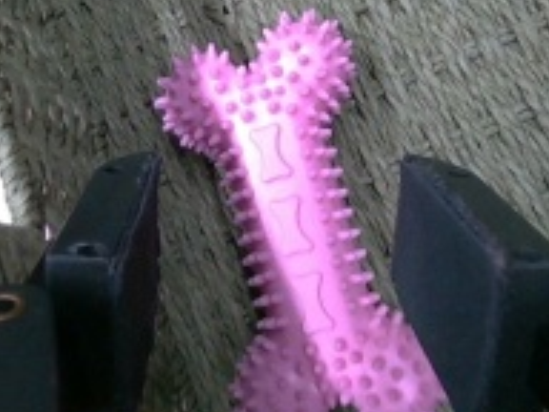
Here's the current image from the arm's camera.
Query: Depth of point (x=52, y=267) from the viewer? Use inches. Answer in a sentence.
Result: In camera coordinates, point (x=52, y=267) has a depth of 2.8 inches.
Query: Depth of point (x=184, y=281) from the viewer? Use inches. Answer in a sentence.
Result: In camera coordinates, point (x=184, y=281) has a depth of 7.8 inches.
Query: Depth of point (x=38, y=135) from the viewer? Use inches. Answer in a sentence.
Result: In camera coordinates, point (x=38, y=135) has a depth of 6.0 inches.
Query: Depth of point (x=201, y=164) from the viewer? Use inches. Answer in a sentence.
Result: In camera coordinates, point (x=201, y=164) has a depth of 7.9 inches.
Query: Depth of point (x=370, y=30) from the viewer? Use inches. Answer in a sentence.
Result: In camera coordinates, point (x=370, y=30) has a depth of 7.8 inches.
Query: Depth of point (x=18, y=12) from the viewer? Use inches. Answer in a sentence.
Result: In camera coordinates, point (x=18, y=12) has a depth of 7.0 inches.
